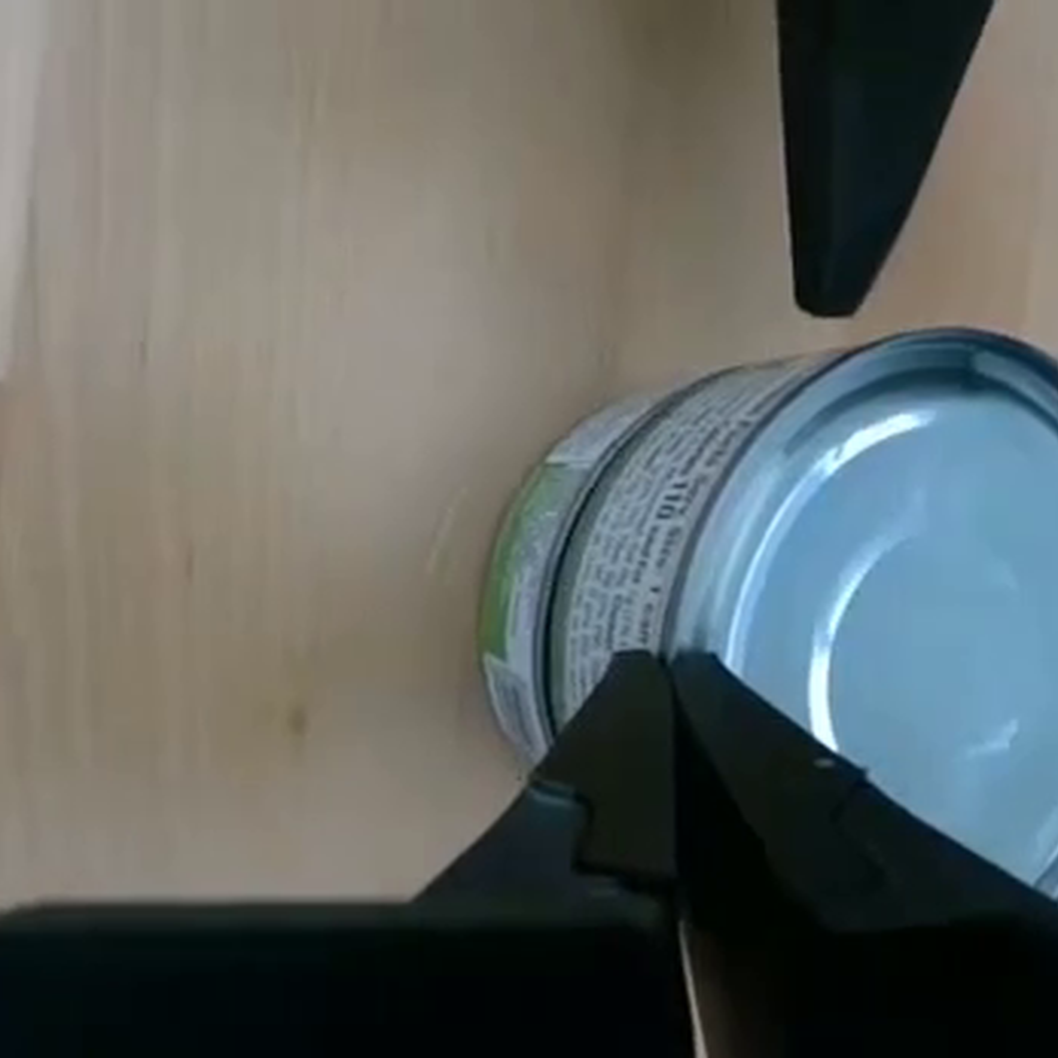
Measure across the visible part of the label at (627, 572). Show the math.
Real size ≈ 5.2 cm
Endpoints: (552, 703), (745, 370)
Size in the image = √((745 − 552)² + (703 − 370)²) = 385 px
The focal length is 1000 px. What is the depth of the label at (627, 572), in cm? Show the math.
Depth = focal length × real size ÷ size in the image = 1000 × 5.2 ÷ 385 = 13.5 cm
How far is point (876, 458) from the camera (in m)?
0.12
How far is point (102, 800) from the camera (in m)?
0.15
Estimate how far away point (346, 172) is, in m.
0.16
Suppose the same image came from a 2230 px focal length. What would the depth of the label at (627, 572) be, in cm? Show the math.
Depth = focal length × real size ÷ size in the image = 2230 × 5.2 ÷ 385 = 30.1 cm
